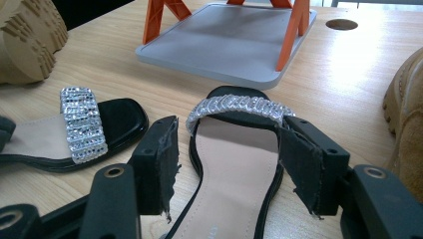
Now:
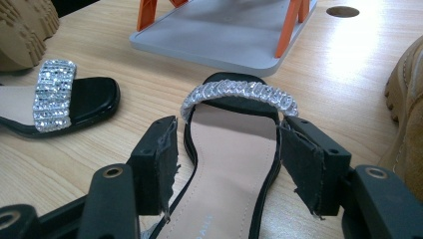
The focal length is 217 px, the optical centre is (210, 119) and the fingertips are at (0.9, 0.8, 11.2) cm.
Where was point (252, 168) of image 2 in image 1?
[255, 181]
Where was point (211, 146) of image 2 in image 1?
[215, 159]
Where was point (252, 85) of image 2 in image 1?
[255, 100]
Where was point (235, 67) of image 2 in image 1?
[238, 80]
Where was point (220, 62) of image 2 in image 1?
[224, 75]
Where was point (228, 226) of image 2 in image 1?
[233, 237]
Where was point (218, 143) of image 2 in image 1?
[222, 156]
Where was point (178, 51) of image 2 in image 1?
[183, 64]
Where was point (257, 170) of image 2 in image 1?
[260, 183]
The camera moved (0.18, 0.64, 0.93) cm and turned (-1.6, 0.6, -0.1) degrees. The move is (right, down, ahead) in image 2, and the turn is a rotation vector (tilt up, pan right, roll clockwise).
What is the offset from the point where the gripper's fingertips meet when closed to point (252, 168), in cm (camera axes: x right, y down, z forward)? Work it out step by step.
Same point in image 1: (255, 181)
Lens distortion: small
Without the rotation = (255, 181) rotated by (1.6, -0.6, 0.1) degrees = (252, 174)
Parallax in y = 174 − 168 = 6 px, too small to triangulate
Depth by eye ≈ 15.5 cm
Right of the camera = (x − centre x) × depth / focal length = (252 − 210) × 15.5 / 217 = 3.0 cm
Down from the camera = (y − centre y) × depth / focal length = (168 − 119) × 15.5 / 217 = 3.5 cm
Offset = (right, down, depth) − fingertips = (3.0, 3.5, 15.5) − (0.9, 0.8, 11.2) = (2.1, 2.7, 4.3) cm
If I closed now, would that point be between the fingertips? no
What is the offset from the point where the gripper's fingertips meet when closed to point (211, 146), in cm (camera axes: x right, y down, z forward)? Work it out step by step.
Same point in image 1: (215, 159)
Lens distortion: small
Without the rotation = (215, 159) rotated by (1.6, -0.6, 0.1) degrees = (213, 153)
Parallax in y = 153 − 146 = 7 px, too small to triangulate
Depth by eye ≈ 17.4 cm
Right of the camera = (x − centre x) × depth / focal length = (211 − 210) × 17.4 / 217 = 0.1 cm
Down from the camera = (y − centre y) × depth / focal length = (146 − 119) × 17.4 / 217 = 2.2 cm
Offset = (right, down, depth) − fingertips = (0.1, 2.2, 17.4) − (0.9, 0.8, 11.2) = (-0.8, 1.4, 6.2) cm
If I closed now, would that point be between the fingertips? no
